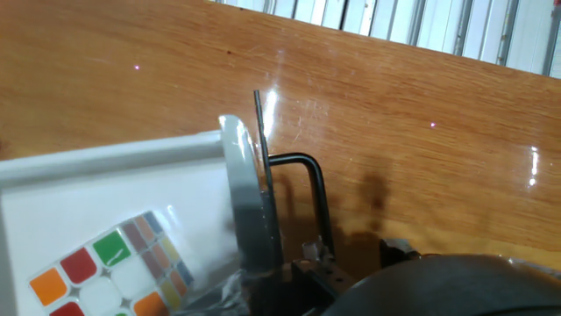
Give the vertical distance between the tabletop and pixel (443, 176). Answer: 0.0 centimetres
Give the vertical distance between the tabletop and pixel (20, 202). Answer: 10.8 centimetres
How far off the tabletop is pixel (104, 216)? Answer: 12.5 centimetres
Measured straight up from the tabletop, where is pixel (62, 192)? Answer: 12.2 centimetres
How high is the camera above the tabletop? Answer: 37.1 centimetres
